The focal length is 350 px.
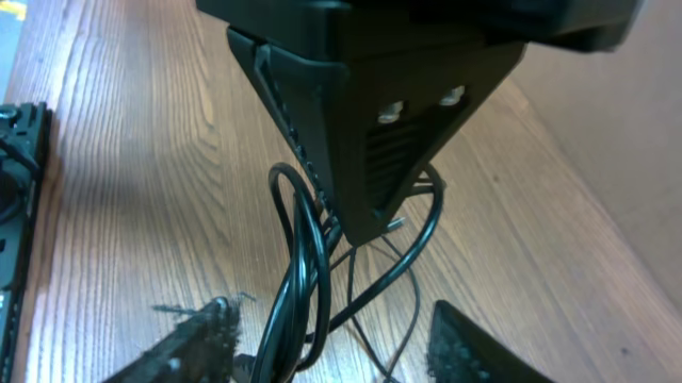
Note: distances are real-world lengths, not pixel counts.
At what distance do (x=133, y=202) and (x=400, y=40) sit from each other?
443mm

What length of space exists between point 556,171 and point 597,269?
158 millimetres

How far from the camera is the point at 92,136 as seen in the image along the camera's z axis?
46.1 cm

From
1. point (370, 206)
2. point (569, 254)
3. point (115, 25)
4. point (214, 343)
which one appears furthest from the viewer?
point (115, 25)

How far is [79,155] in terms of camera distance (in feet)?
1.453

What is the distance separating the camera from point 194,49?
571 mm

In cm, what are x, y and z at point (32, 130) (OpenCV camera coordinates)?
(-37.7, -7.3, 42.3)

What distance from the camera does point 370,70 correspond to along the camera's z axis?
2.60 inches

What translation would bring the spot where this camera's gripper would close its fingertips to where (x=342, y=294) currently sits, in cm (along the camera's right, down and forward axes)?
(0.5, 8.6, 30.2)

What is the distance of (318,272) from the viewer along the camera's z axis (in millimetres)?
116

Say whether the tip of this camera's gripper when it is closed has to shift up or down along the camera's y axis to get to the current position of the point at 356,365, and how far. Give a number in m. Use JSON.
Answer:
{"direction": "down", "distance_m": 0.150}

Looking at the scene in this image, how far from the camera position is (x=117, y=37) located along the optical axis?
562 mm

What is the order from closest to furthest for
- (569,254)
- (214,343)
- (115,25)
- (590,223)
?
(214,343), (569,254), (590,223), (115,25)

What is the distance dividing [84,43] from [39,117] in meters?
0.178

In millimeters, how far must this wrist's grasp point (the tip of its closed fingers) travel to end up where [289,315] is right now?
23

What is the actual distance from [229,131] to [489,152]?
396 mm

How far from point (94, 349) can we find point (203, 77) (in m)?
0.394

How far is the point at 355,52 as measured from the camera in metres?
0.062

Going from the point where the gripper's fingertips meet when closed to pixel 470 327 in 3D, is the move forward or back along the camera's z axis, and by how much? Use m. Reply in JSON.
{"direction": "back", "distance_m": 0.020}

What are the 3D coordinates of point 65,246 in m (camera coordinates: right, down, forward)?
(-0.305, 0.064, 0.384)

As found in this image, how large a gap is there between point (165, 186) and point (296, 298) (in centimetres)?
38.7

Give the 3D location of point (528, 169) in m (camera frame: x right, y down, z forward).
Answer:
(0.294, -0.031, 0.534)

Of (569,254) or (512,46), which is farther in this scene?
(569,254)

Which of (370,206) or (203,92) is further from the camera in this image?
(203,92)

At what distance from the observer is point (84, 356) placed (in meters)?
0.333

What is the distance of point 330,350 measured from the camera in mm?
364
